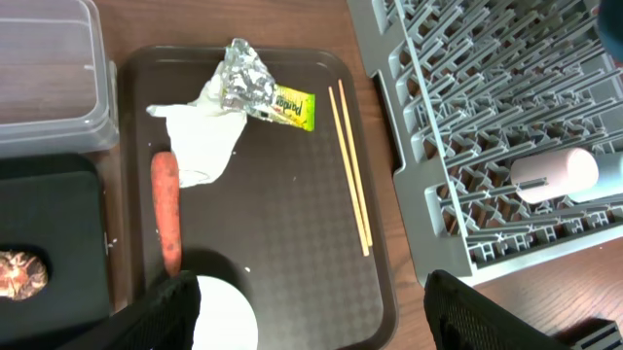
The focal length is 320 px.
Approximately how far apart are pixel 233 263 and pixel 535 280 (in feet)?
1.52

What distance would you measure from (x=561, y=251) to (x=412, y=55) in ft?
1.25

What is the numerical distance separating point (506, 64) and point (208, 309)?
591mm

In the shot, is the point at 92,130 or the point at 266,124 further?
the point at 266,124

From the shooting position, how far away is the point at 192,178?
1.201ft

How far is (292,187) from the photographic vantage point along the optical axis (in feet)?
1.33

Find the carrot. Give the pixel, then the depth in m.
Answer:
(167, 208), 0.337 m

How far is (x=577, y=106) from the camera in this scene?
0.54 m

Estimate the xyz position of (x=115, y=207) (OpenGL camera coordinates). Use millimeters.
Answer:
(-216, -35, -341)

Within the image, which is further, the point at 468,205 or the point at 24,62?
the point at 468,205

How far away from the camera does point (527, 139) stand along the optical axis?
528 mm

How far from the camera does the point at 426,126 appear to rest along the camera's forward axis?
1.293 feet

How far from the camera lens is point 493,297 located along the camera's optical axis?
46.0 cm

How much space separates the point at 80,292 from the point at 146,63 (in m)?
0.27

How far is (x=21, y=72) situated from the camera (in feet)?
1.14

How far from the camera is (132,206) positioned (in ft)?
1.12

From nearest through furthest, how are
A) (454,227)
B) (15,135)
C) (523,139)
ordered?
(15,135)
(454,227)
(523,139)

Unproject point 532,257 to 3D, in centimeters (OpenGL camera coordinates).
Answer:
(32.2, -12.0, -46.0)

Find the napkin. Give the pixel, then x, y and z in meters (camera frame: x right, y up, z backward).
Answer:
(205, 141), at (-0.129, 0.040, -0.376)

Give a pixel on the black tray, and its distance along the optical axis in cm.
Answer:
[54, 224], 32.1 cm

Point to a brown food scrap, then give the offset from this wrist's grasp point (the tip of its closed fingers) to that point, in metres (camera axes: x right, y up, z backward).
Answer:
(17, 275), offset (-0.274, -0.059, -0.195)
